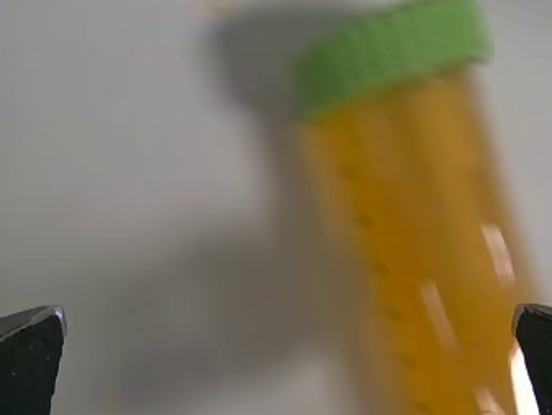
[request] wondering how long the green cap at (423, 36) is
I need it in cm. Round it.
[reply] 4 cm
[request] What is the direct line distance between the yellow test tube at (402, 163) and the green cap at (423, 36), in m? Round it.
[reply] 0.02 m
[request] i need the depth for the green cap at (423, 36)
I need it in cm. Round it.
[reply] 11 cm
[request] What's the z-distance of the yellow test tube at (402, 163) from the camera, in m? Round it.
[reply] 0.12 m
